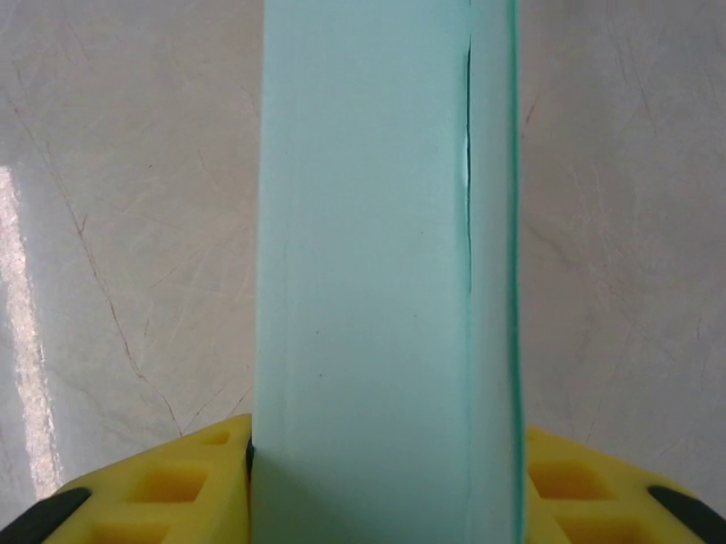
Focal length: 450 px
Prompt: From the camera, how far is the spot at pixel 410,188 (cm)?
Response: The camera sees the spot at pixel 410,188 at a depth of 7cm.

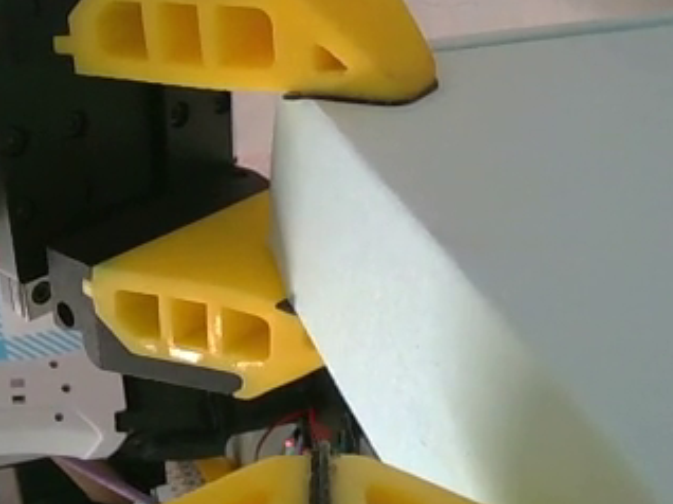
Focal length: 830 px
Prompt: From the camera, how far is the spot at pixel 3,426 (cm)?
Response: The camera sees the spot at pixel 3,426 at a depth of 50cm.

